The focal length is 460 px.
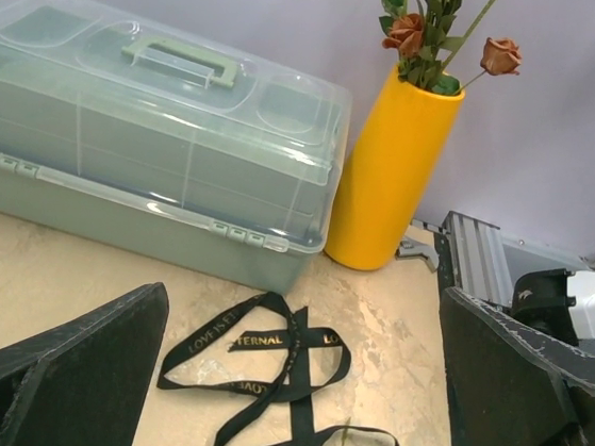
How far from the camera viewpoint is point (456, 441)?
0.504 m

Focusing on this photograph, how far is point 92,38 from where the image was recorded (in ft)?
1.647

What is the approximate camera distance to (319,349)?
1.794 ft

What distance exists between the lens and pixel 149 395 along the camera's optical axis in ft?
1.511

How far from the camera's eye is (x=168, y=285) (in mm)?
559

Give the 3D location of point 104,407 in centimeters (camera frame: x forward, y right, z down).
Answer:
(10.8, -4.4, 4.3)

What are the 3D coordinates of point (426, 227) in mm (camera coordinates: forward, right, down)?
(806, 230, 8)

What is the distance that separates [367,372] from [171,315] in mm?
237

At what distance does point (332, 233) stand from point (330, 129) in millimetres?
183

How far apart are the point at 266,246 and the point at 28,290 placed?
262 millimetres

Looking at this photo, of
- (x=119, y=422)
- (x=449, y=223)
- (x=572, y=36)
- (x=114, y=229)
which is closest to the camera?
(x=119, y=422)

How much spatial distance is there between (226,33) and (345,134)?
0.303 m

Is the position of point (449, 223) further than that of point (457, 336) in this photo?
Yes

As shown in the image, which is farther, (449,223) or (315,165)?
(449,223)

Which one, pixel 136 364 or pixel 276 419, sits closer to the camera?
pixel 136 364

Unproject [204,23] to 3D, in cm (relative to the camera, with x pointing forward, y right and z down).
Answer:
(68.2, -13.5, -29.3)

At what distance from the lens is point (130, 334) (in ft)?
0.400

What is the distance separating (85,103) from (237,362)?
1.003 ft

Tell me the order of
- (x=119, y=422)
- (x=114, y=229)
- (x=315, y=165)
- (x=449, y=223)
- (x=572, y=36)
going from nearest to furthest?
(x=119, y=422) < (x=315, y=165) < (x=114, y=229) < (x=572, y=36) < (x=449, y=223)

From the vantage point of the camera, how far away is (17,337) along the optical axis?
1.540 ft

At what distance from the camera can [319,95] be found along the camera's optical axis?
537 mm

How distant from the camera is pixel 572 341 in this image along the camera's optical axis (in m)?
0.489

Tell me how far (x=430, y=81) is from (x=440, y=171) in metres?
0.301
